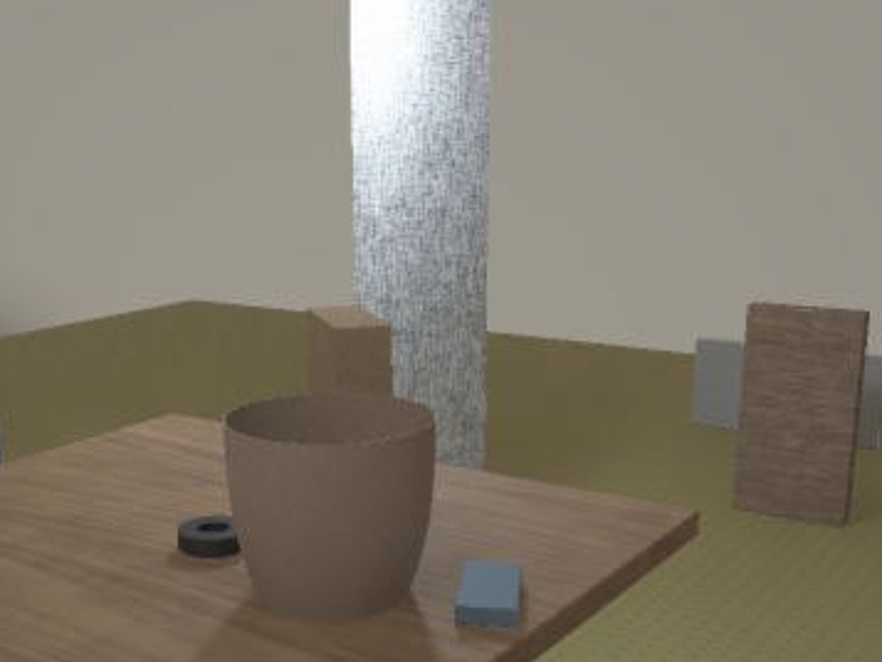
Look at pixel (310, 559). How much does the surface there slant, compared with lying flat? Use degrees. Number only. 80
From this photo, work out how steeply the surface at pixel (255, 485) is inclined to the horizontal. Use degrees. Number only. 88
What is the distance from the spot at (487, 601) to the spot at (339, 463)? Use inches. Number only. 7
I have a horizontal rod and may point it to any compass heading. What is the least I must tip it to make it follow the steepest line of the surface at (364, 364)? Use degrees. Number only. 90
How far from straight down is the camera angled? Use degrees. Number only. 80
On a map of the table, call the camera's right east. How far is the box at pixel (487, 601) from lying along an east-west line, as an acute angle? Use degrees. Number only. 84
